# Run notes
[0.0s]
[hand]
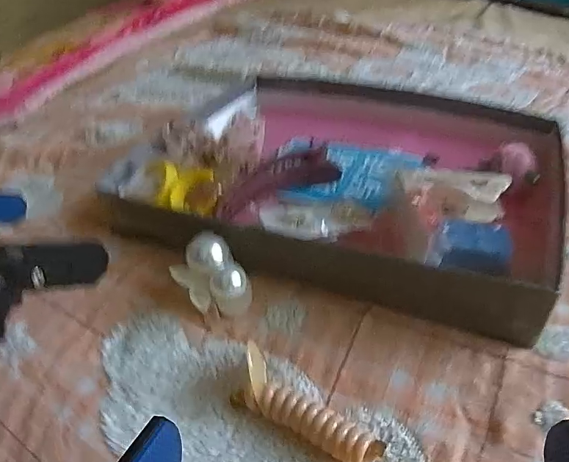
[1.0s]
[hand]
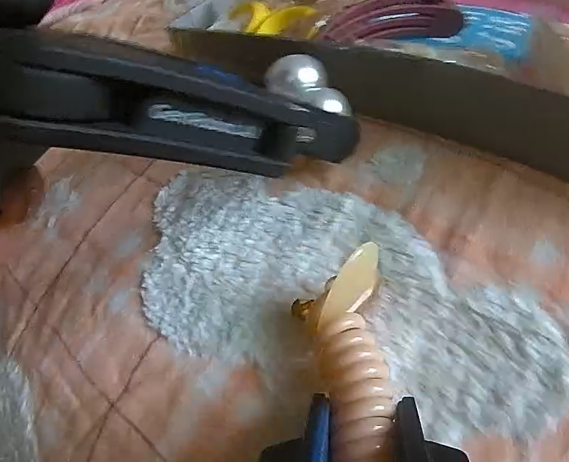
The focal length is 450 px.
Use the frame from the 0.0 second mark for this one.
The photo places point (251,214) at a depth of 0.31 m.
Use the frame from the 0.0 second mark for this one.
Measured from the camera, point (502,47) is 0.62 m away.
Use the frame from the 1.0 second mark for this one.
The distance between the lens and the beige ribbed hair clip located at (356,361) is 0.12 m.
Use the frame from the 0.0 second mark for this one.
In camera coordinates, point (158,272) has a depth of 0.28 m.
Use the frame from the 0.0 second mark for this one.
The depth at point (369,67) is 0.54 m.
